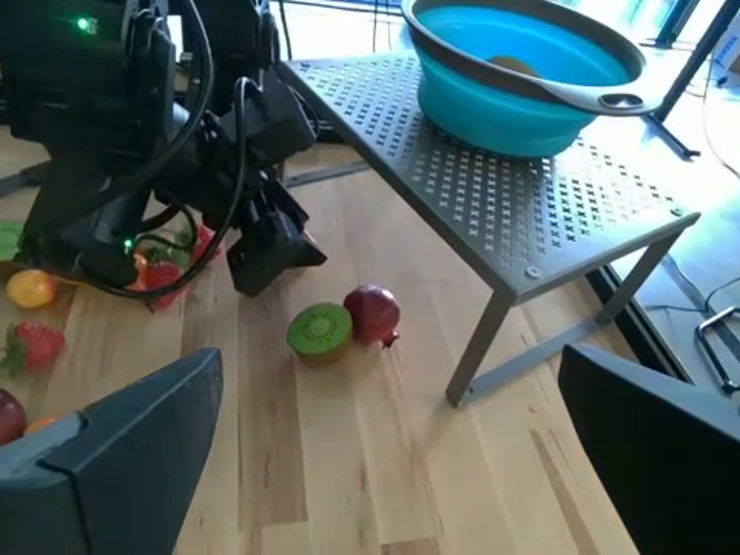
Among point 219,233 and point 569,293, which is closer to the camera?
point 219,233

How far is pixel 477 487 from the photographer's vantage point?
0.352 m

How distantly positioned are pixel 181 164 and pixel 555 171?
28.4cm

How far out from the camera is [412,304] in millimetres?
463

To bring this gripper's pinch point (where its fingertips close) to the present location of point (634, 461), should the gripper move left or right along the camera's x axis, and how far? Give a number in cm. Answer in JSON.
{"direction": "right", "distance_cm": 3.7}

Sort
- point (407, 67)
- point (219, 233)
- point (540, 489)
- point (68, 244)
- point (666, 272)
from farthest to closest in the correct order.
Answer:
point (666, 272), point (407, 67), point (540, 489), point (219, 233), point (68, 244)

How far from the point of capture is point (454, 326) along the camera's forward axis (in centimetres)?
45.3

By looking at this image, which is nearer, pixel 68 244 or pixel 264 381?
pixel 68 244

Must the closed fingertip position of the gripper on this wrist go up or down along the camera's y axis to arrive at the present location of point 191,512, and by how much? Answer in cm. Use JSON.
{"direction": "down", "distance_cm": 12.7}

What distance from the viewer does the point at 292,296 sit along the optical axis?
441mm

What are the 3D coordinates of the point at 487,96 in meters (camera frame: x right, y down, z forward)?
(0.081, -0.125, 0.345)

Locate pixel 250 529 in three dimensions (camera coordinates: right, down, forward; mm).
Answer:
(-74, 155, 304)

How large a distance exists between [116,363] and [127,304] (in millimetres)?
57

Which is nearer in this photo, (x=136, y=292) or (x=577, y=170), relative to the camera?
(x=136, y=292)

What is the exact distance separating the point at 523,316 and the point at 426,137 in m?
0.196

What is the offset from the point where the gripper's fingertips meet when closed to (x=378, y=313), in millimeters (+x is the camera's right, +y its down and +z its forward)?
(0, 10, 289)

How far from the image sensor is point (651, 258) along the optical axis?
44.3 cm

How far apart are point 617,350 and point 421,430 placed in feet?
0.721

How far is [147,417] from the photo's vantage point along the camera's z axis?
7.2 centimetres

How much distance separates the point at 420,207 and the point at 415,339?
13.3 cm

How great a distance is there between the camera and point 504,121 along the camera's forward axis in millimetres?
357

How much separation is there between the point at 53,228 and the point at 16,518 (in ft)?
0.792

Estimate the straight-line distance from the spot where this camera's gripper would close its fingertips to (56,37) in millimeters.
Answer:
231

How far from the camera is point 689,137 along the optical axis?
288.0 cm

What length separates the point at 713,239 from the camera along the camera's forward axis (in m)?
2.198

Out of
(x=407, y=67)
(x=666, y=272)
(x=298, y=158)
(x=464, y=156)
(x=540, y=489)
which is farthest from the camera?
(x=666, y=272)

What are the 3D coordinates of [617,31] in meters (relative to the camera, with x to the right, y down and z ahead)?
(0.212, -0.211, 0.430)
